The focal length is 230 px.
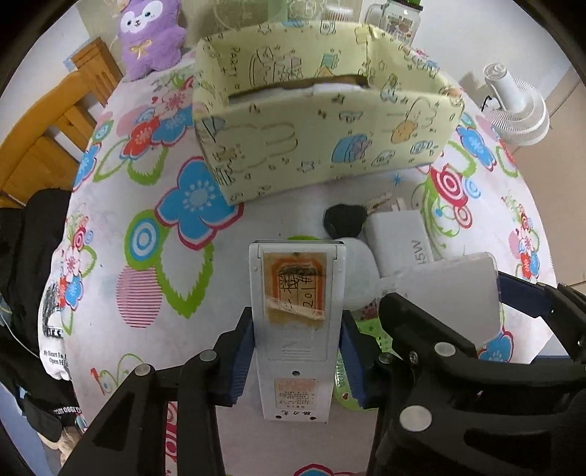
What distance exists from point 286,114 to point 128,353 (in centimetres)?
22.6

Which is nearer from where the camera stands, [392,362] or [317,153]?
[392,362]

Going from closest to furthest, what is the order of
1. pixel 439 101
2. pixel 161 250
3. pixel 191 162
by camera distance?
pixel 439 101, pixel 161 250, pixel 191 162

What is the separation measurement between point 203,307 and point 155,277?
0.05 m

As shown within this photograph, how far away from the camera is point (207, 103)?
10.0 centimetres

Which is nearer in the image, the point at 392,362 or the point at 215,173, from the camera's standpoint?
the point at 392,362

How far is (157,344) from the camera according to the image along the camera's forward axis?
154 millimetres

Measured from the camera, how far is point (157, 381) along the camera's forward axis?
62 millimetres

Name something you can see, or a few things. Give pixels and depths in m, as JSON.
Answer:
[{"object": "tabletop", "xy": [120, 226], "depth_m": 0.179}, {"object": "remote", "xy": [297, 329], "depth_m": 0.104}]

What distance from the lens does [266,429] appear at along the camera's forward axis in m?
0.14

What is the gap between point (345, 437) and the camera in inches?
5.50

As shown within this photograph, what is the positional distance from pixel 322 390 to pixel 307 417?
0.100ft

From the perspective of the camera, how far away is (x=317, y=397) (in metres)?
0.11

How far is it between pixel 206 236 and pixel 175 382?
0.13m

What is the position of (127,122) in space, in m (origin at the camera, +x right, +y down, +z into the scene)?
(-0.249, -0.197, 0.219)

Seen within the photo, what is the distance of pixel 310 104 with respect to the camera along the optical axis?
0.10 metres

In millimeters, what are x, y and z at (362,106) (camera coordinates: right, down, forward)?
(39, -86, 105)

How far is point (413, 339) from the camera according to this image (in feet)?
0.22
